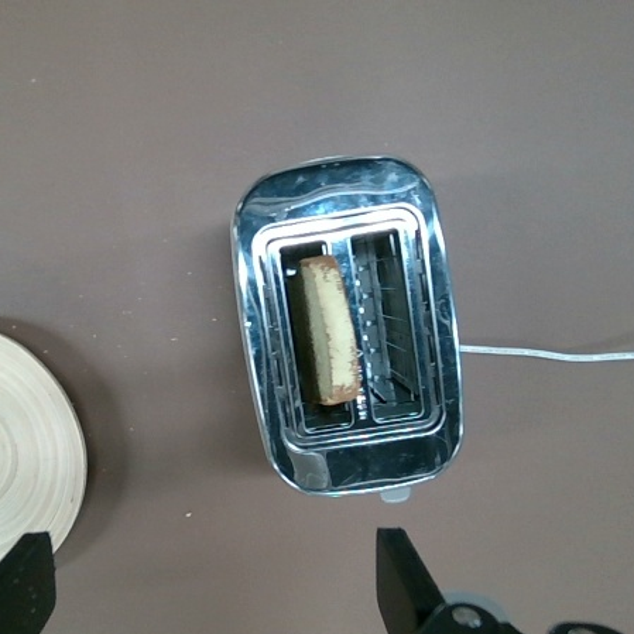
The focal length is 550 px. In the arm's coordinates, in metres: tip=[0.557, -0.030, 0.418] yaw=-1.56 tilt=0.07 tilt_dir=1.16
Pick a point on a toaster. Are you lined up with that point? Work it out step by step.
Toaster: at (348, 346)
Where the gripper would land: (254, 392)
Error right in the image ≈ 0.063 m
Error up in the image ≈ 0.039 m
Image right, in the arm's axes = (cos(yaw), sin(yaw)) = (cos(-1.56), sin(-1.56)) = (0.011, -1.000)
Image up, in the arm's axes = (-sin(yaw), cos(yaw)) = (1.000, 0.011)
Move = error right × image right + error up × image up = 0.063 × (0.011, -1.000) + 0.039 × (1.000, 0.011) = (0.040, -0.063) m
Goal = tip + move = (0.557, -0.030) + (0.040, -0.063) = (0.597, -0.093) m
Distance to move = √(0.040² + (-0.063)²) = 0.075 m
Lined up (within 0.02 m)? 0.075 ≥ 0.02, so no
